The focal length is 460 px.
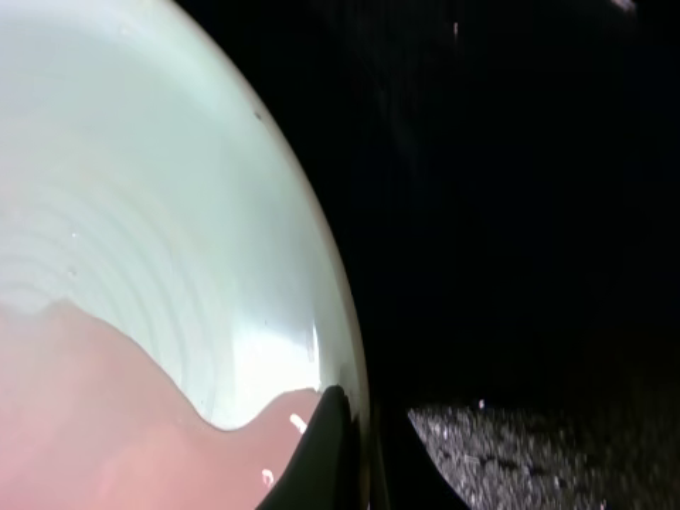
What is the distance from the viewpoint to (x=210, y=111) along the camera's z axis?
0.10 metres

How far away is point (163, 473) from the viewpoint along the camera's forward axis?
0.390 feet

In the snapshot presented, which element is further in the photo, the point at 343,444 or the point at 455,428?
the point at 455,428

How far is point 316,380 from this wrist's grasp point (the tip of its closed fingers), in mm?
11

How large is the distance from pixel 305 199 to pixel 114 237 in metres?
0.05

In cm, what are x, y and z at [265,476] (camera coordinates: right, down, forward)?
(-1.8, 5.3, 11.1)

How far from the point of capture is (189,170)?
10.0cm

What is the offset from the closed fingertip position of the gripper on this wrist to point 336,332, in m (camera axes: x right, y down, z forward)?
(-0.002, -0.018, 0.003)

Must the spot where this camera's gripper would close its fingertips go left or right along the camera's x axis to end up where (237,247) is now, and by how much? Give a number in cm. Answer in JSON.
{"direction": "left", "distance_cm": 2.4}

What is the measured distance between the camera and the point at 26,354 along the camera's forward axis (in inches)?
4.88

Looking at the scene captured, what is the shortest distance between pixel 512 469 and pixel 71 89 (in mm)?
127

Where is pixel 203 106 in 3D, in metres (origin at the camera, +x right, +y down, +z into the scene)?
(-0.029, -0.031, 0.096)

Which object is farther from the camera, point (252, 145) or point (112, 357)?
point (112, 357)

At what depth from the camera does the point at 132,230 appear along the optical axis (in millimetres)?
107

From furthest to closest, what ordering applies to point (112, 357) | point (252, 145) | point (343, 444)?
point (112, 357)
point (252, 145)
point (343, 444)

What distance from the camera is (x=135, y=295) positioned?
4.37 inches

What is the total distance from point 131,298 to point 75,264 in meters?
0.02

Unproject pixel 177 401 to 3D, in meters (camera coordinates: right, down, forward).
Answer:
(-0.040, 0.036, 0.114)

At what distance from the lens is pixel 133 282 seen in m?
0.11

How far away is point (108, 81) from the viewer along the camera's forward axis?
101mm

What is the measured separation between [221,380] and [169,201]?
0.04 meters

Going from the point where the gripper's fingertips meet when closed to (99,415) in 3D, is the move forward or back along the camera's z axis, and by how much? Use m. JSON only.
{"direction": "forward", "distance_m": 0.026}

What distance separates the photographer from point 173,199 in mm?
103

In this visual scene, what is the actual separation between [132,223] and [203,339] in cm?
3.2

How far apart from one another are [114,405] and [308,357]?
0.06 meters

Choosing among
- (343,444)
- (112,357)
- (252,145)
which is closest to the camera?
(343,444)

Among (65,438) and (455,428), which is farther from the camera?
(65,438)
